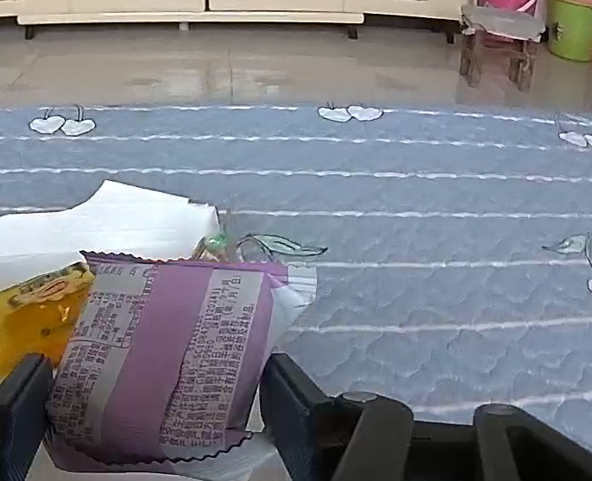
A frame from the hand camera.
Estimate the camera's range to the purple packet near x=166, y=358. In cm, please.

12.3

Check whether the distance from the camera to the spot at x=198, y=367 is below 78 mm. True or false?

False.

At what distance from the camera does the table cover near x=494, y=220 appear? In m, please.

0.477

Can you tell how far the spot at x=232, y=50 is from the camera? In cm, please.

238.6

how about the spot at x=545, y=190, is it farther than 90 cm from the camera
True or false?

False.

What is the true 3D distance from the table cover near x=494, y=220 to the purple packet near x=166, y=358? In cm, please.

39.7

